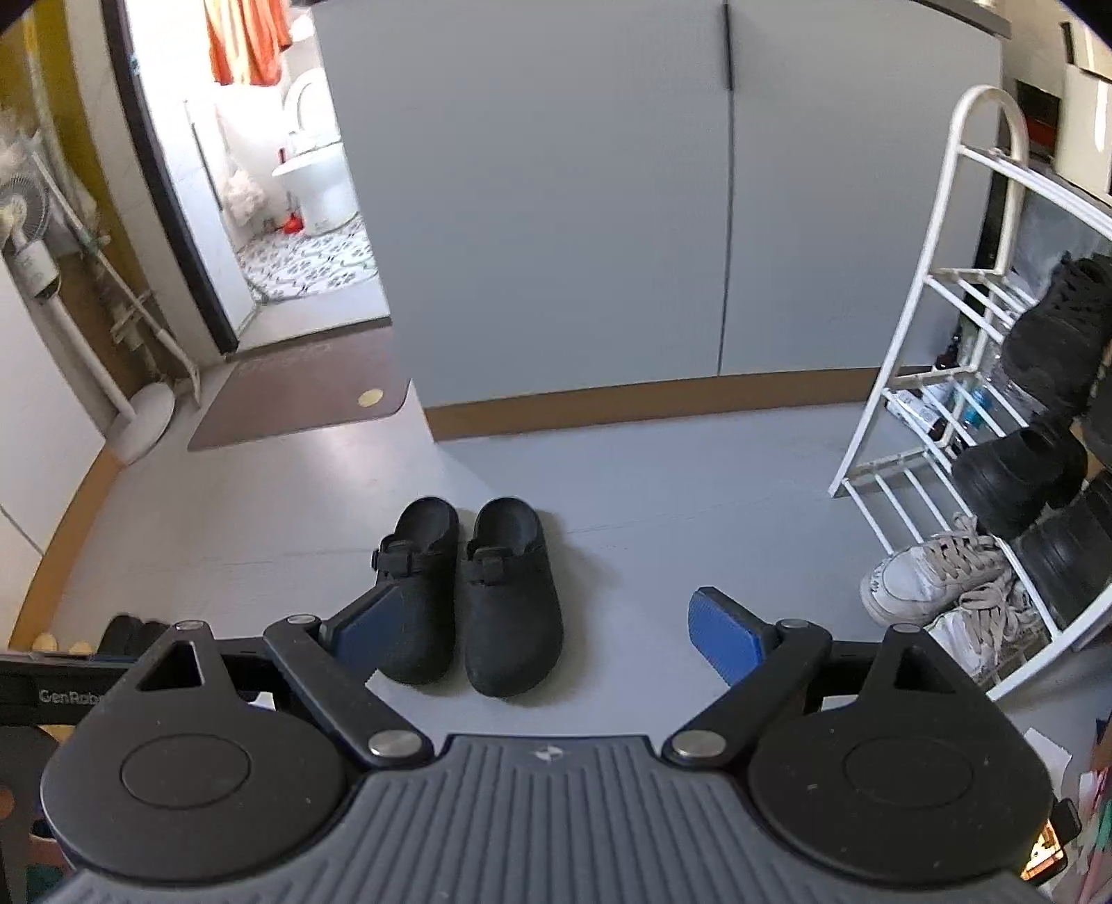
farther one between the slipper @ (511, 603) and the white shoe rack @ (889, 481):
white shoe rack
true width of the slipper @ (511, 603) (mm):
116
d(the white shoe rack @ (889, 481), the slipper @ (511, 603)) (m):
0.621
